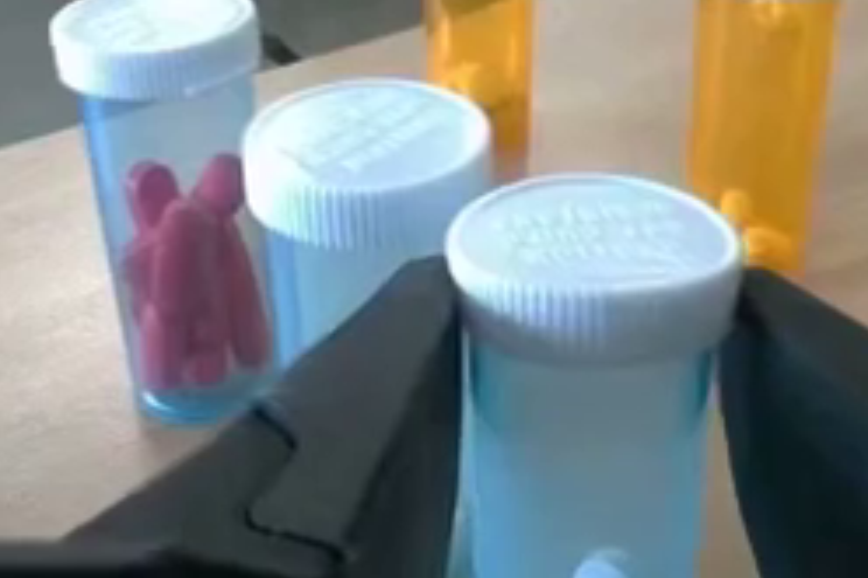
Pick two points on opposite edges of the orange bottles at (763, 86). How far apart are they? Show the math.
Physical size ≈ 2.4 cm
Opposite edges: (690, 74), (827, 98)
Apparent size = √((827 − 690)² + (98 − 74)²) = 139 px
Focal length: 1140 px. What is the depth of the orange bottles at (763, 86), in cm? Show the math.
Distance = focal length × physical size ÷ apparent size = 1140 × 2.4 ÷ 139 = 19.7 cm
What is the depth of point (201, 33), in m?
0.153
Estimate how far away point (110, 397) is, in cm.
17.8
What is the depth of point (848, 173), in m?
0.241
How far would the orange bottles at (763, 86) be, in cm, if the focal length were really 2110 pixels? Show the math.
Distance = focal length × physical size ÷ apparent size = 2110 × 2.4 ÷ 139 = 36.4 cm
